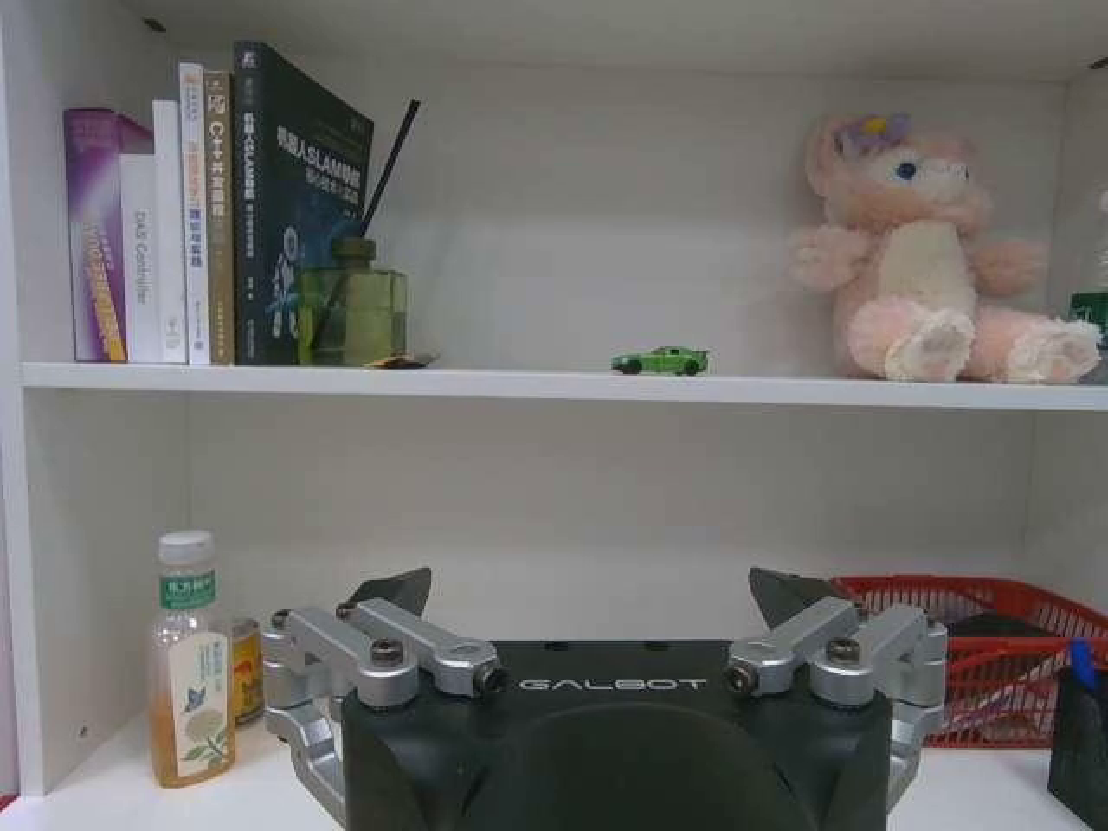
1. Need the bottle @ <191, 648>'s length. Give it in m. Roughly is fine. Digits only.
0.21
